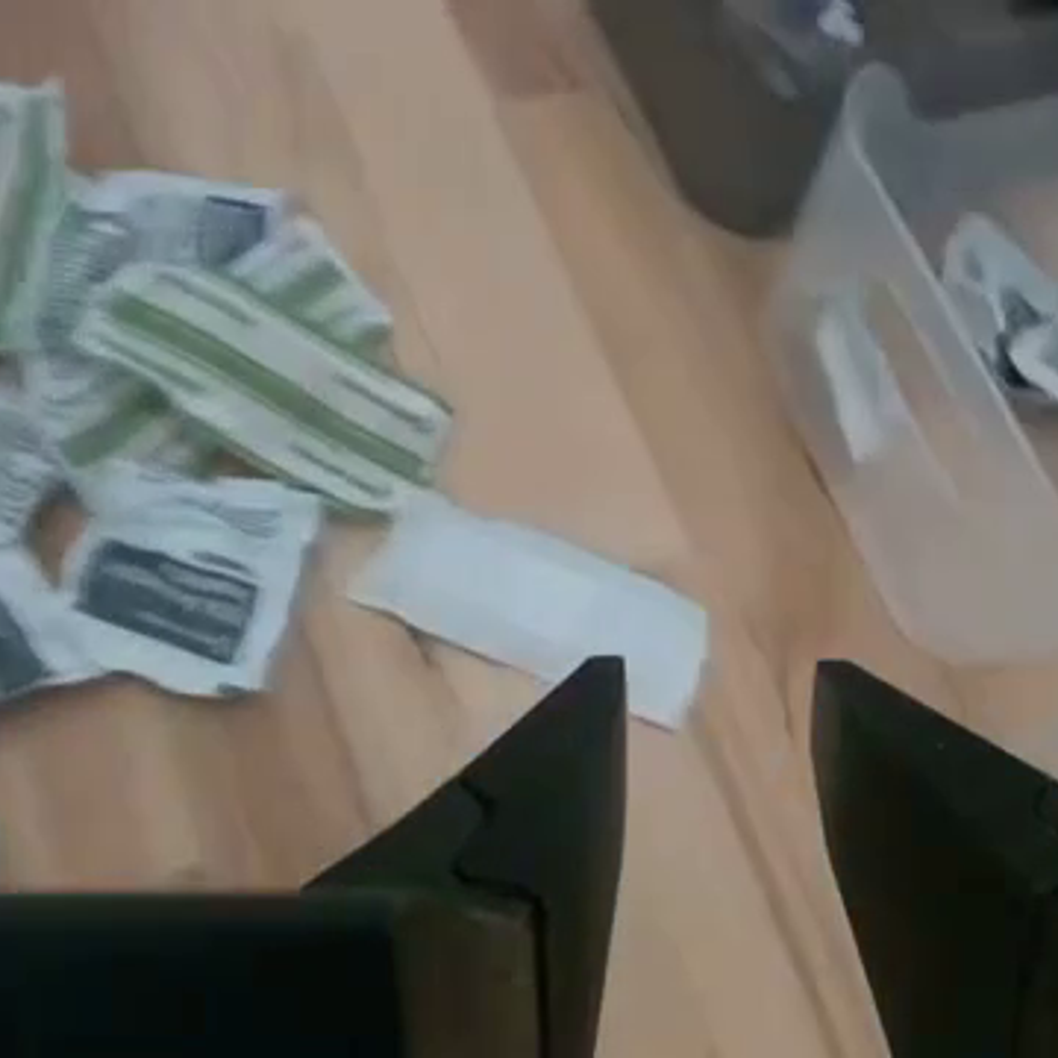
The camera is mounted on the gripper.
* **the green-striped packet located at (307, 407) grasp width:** 3 centimetres.
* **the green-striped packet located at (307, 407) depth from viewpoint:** 23 centimetres.
